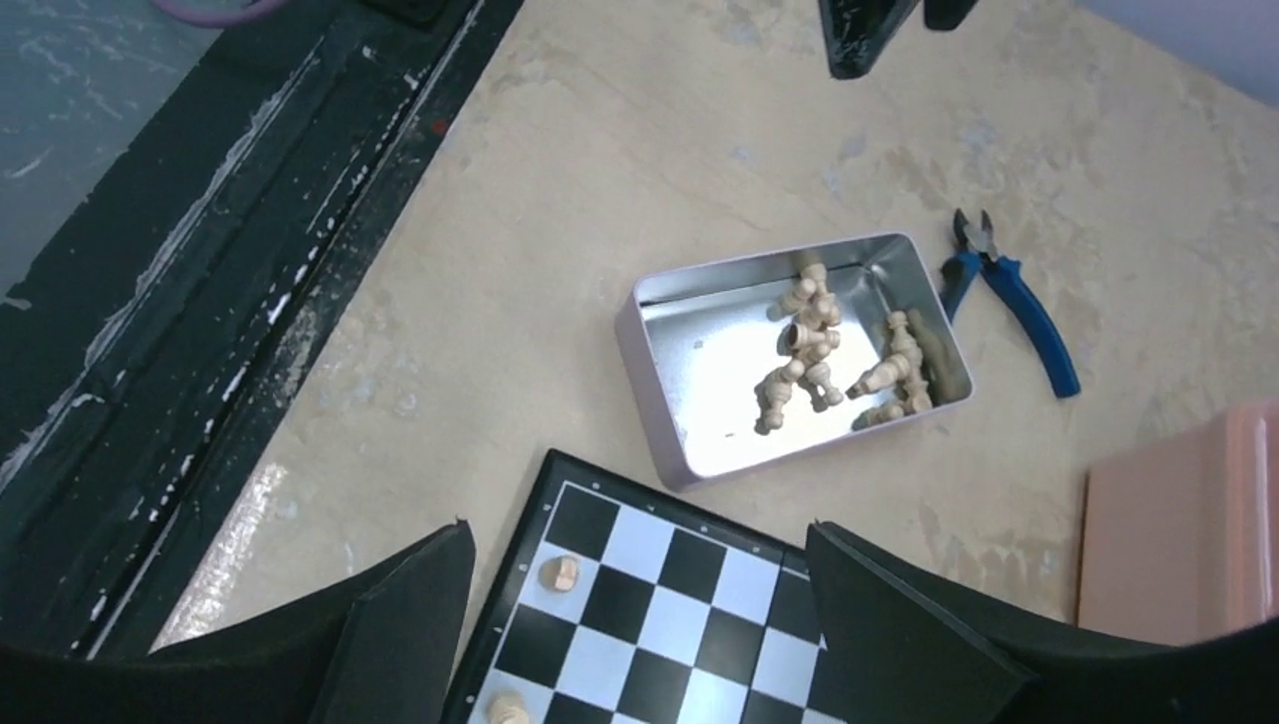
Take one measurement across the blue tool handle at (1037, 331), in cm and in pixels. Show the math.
Real span ~ 10.8 cm
Edges: (997, 261), (1073, 394)
Span in the image = sqrt((1073 - 997)**2 + (394 - 261)**2) = 153 px
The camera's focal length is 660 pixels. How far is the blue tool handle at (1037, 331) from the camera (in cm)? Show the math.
Depth = focal length * real span / span in the image = 660 * 10.8 / 153 = 46.6 cm
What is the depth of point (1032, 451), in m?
0.448
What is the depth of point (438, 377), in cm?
36.4
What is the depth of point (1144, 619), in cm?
36.2
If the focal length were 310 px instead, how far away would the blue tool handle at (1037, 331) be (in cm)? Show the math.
Depth = focal length * real span / span in the image = 310 * 10.8 / 153 = 21.9 cm
